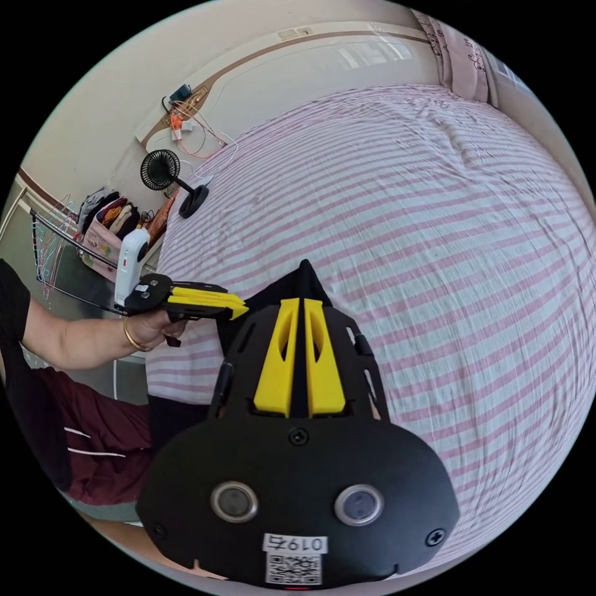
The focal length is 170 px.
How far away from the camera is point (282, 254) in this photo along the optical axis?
0.299m

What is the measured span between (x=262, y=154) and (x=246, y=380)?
2.349 ft

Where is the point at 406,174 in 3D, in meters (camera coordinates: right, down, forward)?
(0.207, -0.247, 0.243)

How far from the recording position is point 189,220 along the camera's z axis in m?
0.561

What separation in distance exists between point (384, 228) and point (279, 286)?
0.620 feet

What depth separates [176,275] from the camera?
0.465m

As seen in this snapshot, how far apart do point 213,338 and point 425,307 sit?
357 mm

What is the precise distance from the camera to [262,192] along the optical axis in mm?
394

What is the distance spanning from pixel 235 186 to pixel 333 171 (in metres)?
0.336

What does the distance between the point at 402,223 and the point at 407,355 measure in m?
0.191

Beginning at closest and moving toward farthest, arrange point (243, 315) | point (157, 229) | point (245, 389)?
point (245, 389) → point (243, 315) → point (157, 229)

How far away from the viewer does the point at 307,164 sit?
36.4 centimetres

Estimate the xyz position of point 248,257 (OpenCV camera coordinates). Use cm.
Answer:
(-10.3, -8.9, 33.5)

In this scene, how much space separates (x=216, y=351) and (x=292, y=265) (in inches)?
8.40

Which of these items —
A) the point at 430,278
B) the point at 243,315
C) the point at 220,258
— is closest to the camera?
the point at 430,278

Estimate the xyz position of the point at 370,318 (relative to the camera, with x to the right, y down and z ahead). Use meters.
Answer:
(0.091, 0.021, 0.210)

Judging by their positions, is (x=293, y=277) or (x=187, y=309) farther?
(x=293, y=277)

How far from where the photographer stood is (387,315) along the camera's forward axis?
0.202 m

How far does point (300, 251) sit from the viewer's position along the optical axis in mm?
285

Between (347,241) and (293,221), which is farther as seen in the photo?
(293,221)

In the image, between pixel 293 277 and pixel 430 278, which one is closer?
pixel 430 278

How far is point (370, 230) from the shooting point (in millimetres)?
243

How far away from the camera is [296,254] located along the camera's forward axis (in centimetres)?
28.6
